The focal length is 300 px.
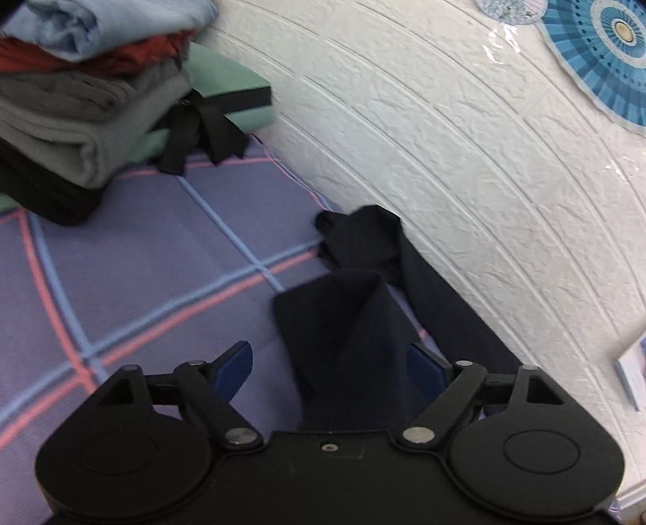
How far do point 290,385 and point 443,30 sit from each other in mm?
437

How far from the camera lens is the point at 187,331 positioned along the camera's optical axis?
17.3 cm

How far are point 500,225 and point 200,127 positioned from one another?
15.28 inches

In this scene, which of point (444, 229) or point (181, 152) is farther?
point (444, 229)

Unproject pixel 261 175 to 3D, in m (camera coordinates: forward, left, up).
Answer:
(0.329, 0.086, 0.113)

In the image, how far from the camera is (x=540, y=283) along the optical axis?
14.34 inches

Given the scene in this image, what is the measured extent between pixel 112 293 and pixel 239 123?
0.26 metres

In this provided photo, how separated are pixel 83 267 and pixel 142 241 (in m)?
0.05

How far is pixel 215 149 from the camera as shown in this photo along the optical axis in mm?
290

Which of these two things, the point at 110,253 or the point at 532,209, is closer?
the point at 110,253

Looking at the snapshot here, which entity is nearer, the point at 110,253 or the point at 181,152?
the point at 110,253

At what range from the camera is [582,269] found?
0.33m

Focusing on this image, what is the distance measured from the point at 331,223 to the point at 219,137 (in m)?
0.16

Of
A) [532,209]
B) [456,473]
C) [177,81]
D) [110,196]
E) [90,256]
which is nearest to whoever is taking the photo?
[456,473]

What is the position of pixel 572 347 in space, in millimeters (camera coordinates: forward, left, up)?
(370, -382, -120)

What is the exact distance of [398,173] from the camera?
1.295 feet

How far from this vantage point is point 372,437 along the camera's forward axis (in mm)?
60

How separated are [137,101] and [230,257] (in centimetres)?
15.1

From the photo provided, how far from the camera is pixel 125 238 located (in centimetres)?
18.1

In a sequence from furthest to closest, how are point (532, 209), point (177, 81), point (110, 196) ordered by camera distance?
point (532, 209) > point (177, 81) > point (110, 196)

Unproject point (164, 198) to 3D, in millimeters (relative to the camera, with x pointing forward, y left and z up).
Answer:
(223, 146, 64)

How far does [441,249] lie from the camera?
41.2 centimetres

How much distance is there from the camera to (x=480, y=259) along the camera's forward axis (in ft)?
1.29
